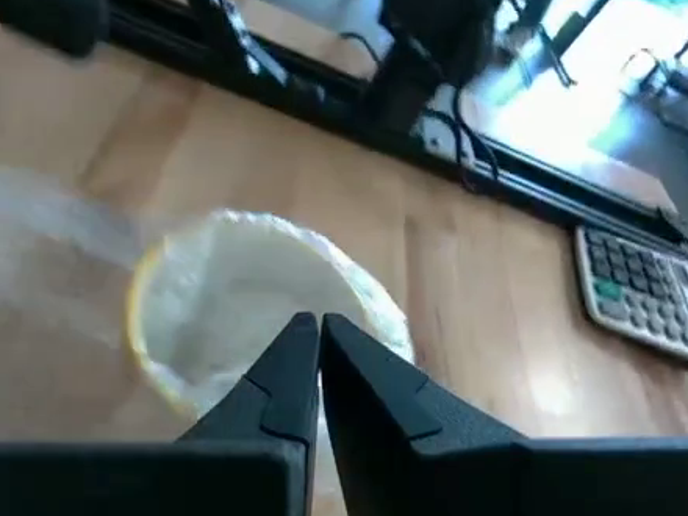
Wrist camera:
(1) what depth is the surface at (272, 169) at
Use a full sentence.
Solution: The range from the camera to the surface at (272, 169) is 36.4cm.
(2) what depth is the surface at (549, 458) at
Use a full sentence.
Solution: The range from the camera to the surface at (549, 458) is 3.7cm.
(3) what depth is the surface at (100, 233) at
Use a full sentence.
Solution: The range from the camera to the surface at (100, 233) is 26.6cm.
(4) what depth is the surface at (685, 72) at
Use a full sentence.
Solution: The range from the camera to the surface at (685, 72) is 348.4cm.
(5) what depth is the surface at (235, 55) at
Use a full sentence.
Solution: The range from the camera to the surface at (235, 55) is 39.1cm.
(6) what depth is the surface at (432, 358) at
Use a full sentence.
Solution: The range from the camera to the surface at (432, 358) is 31.3cm.
